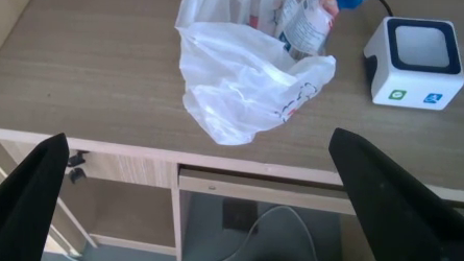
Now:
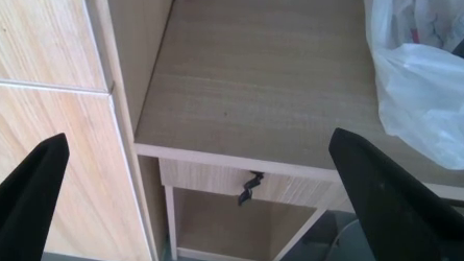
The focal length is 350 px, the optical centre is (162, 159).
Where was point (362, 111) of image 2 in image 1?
[178, 90]
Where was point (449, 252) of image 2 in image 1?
on the gripper
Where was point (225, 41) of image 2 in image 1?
[73, 28]
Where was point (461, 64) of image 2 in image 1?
[233, 40]
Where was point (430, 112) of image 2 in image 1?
[203, 87]
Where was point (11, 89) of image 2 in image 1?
out of view
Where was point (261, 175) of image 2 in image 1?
[83, 153]
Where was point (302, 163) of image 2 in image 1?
[105, 139]
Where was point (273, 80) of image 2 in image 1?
[105, 64]
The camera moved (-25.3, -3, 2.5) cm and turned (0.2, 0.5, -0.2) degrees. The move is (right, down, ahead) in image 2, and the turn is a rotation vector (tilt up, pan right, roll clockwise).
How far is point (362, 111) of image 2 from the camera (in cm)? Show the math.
Match in image 1: (178, 90)
Lens distortion: small
Without the rotation = (178, 90) rotated by (-0.2, -0.5, 0.2) degrees = (175, 91)
Parallax in x = 175 − 362 = -187 px
Pixels from centre = 175 − 162 = 13 px
Depth = (focal length × move right − pixels from centre × move ahead) / parallax = (350 × (-25.3) − 13 × 2.5) / (-187) = (-8855 − 32.5) / (-187) = -8887.5 / (-187) = 47.5 cm
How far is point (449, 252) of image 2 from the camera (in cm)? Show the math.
Match in image 1: it moves with the camera, so can't triangulate
Depth by eye ≈ 7.6 cm
